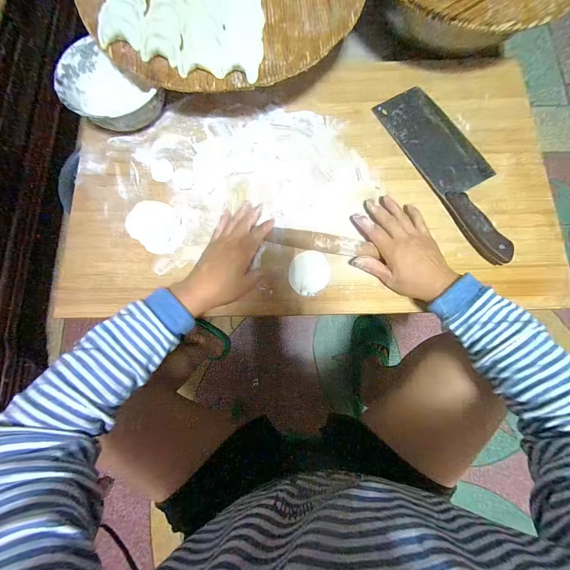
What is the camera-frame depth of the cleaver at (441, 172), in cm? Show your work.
Edge pixels: (393, 96), (513, 257)
Real size across the line of sight ~ 31.8 cm
Apparent size = sqrt((513 - 393)**2 + (257 - 96)**2) = 201 px
Focal length ~ 270 px
Depth = focal length * real size / apparent size = 270 * 31.8 / 201 = 42.7 cm
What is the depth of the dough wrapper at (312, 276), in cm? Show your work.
Edge pixels: (309, 250), (309, 296)
Real size across the line of sight ~ 6.9 cm
Apparent size = 296 - 250 = 46 px
Depth = focal length * real size / apparent size = 270 * 6.9 / 46 = 40.5 cm
